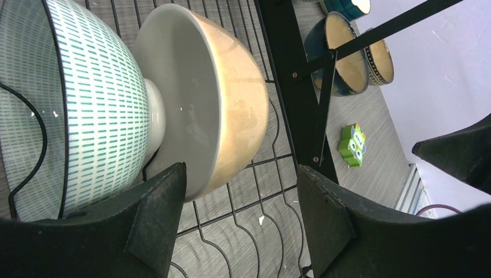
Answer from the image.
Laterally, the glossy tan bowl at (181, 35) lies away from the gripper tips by 3.3 cm left.
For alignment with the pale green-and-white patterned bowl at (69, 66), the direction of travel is left.
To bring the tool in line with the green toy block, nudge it right.
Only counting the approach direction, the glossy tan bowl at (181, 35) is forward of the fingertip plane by 5.2 cm.
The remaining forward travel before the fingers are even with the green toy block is 17.3 cm.
